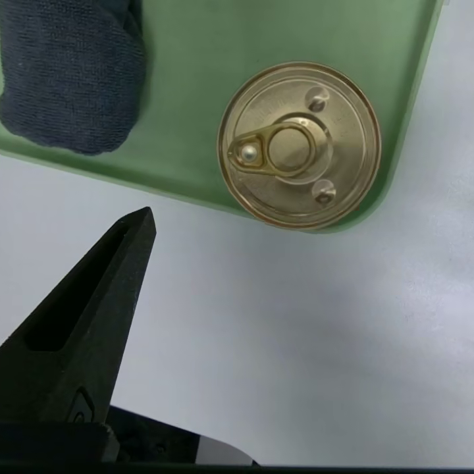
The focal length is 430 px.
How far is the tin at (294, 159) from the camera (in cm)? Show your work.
True size ≈ 6.8 cm
Opposite edges: (272, 224), (328, 67)
Apparent size = sqrt((328 - 272)^2 + (224 - 67)^2) = 167 px
Depth = focal length * true size / apparent size = 430 * 6.8 / 167 = 17.5 cm
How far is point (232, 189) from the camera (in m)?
0.189
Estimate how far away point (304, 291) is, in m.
0.227
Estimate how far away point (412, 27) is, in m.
0.193
